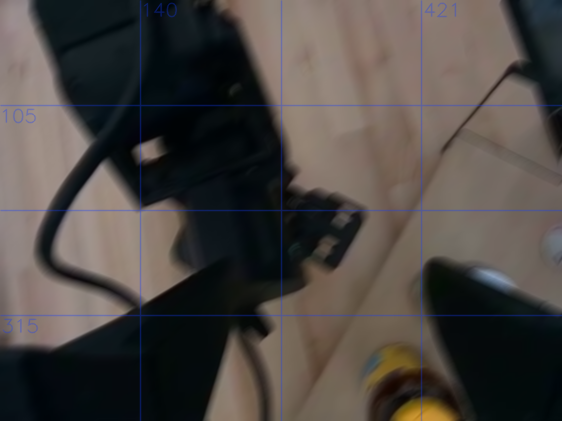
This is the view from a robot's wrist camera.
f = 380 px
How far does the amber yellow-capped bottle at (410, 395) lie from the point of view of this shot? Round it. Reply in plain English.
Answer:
In this image, the depth of the amber yellow-capped bottle at (410, 395) is roughly 26 cm.
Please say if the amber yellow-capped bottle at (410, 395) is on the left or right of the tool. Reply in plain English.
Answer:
In the photo, the amber yellow-capped bottle at (410, 395) is found to the right of the gripper.
